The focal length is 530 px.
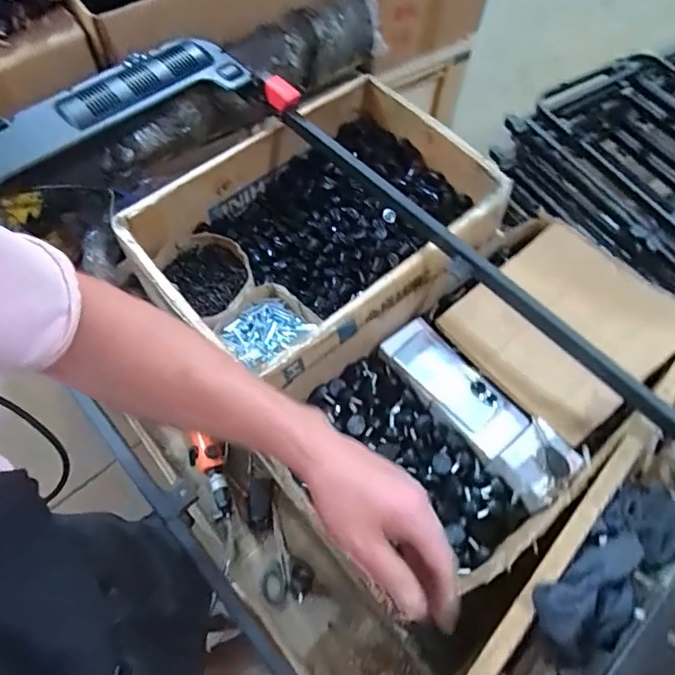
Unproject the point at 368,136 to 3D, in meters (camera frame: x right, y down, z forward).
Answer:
(0.056, -0.363, 0.949)

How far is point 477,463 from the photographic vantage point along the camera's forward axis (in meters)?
0.722

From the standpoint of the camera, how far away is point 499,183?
0.811 meters

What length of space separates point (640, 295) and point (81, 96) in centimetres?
86.1

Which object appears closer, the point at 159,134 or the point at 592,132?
the point at 159,134

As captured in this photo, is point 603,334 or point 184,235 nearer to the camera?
point 603,334

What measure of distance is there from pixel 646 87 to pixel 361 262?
134.8cm

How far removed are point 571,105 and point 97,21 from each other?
1.356 metres

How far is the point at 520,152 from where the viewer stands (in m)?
1.544

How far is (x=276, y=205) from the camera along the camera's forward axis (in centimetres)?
96.0

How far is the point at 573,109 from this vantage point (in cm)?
165.1

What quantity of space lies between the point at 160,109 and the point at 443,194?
488mm

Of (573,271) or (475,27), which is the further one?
(475,27)

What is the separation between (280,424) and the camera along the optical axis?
1.382 feet

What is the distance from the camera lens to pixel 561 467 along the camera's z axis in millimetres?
659

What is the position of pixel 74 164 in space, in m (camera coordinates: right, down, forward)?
(-0.406, -0.267, 0.811)

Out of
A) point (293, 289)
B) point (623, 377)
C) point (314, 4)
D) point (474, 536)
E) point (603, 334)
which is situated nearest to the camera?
point (623, 377)

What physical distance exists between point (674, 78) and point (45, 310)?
6.283 ft

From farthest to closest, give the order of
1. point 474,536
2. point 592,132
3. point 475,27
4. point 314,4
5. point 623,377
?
point 592,132, point 475,27, point 314,4, point 474,536, point 623,377

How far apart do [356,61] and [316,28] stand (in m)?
0.180

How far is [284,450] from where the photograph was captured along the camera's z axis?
0.419 m

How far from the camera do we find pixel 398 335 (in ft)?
2.599

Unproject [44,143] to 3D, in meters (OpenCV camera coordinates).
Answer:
(-0.441, -0.292, 0.792)
